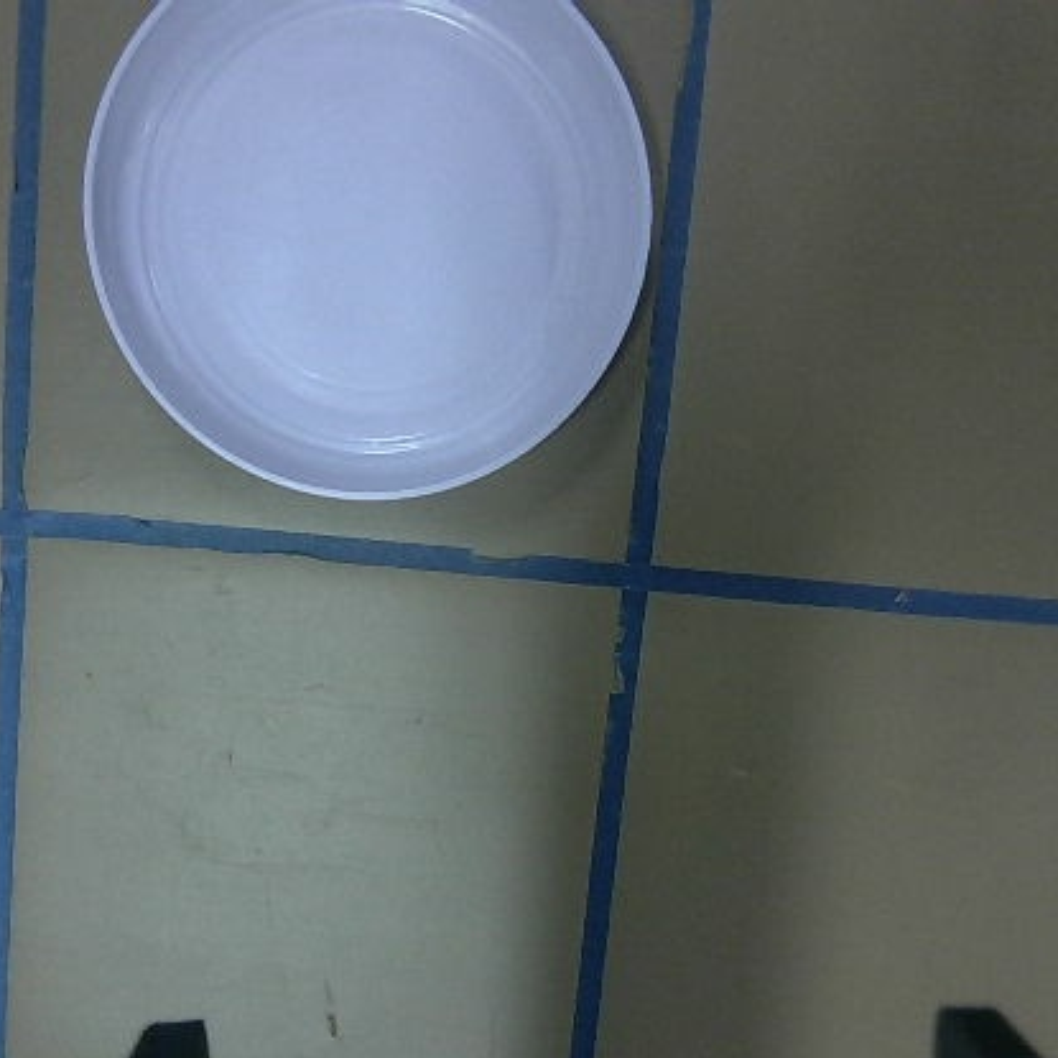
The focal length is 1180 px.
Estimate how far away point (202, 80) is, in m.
0.431
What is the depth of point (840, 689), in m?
0.466
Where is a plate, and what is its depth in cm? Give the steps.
Location: (373, 210)
Opposite edges: (90, 249), (646, 249)
Apparent size = 646 - 90 = 556 px
True size: about 20.2 cm
Distance = focal length * true size / apparent size = 1180 * 20.2 / 556 = 42.9 cm
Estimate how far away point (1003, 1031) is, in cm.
13.9
